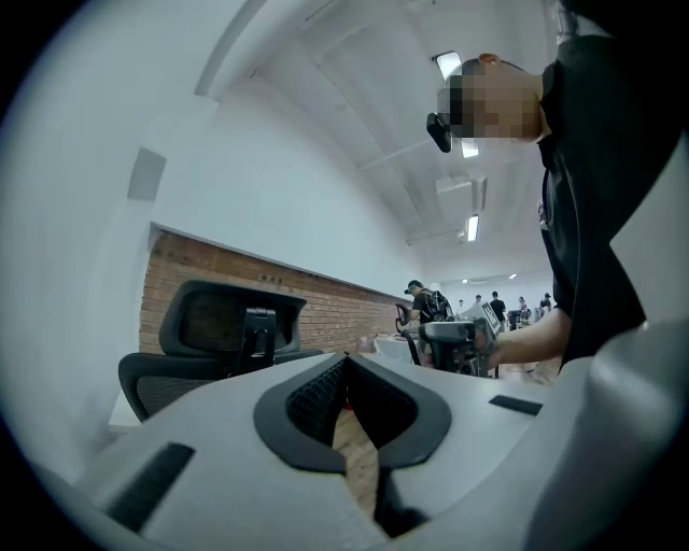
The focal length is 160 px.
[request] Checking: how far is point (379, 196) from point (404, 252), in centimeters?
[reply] 134.7 centimeters.
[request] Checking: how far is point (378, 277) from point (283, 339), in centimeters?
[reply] 202.4 centimeters.
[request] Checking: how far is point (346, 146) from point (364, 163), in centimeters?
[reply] 37.1 centimeters.
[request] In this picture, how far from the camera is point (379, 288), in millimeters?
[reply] 2322 millimeters.
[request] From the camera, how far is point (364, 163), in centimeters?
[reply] 207.5 centimeters.
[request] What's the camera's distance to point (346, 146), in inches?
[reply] 71.9 inches.
